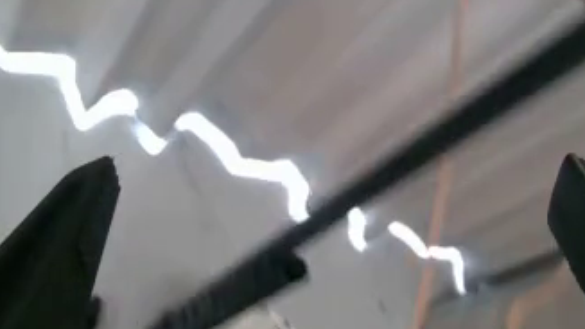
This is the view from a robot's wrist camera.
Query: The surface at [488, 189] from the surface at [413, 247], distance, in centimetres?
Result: 34.0 cm
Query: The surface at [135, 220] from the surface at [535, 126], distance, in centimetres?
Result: 84.9 cm
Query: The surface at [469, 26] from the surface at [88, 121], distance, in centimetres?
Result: 79.3 cm
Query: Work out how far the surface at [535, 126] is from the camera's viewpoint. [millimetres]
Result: 1201 mm
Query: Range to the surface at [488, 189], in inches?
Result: 55.3 in
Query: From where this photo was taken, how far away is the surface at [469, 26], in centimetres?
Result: 107.2 cm
